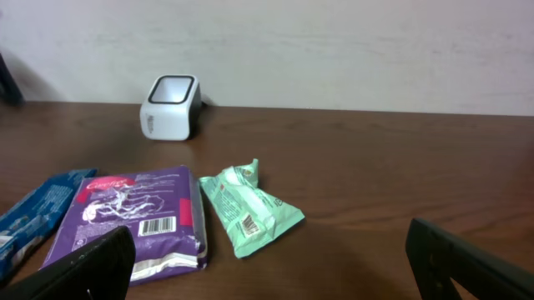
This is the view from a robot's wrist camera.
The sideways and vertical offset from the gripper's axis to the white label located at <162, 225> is 9.3 cm left and 9.3 cm down.
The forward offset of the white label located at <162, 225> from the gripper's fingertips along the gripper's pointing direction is 12.1 cm.
